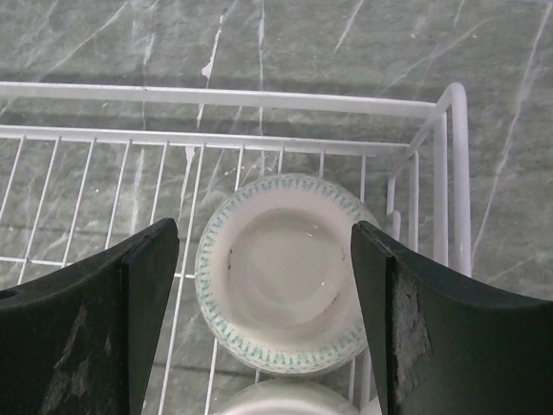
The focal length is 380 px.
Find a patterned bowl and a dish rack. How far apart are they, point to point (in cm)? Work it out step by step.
Patterned bowl: pixel (276, 286), depth ~ 16.0 cm
Dish rack: pixel (431, 114), depth ~ 17.9 cm
Offset across the image ~ 10.7 cm
Depth offset = 17.9 - 16.0 = 1.9 cm
Straight-line distance = sqrt(offset across the image**2 + depth offset**2) = sqrt(10.7**2 + 1.9**2) = 10.9 cm
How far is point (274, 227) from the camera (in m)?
0.167
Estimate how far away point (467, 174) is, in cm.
13.2
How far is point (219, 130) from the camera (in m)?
0.300
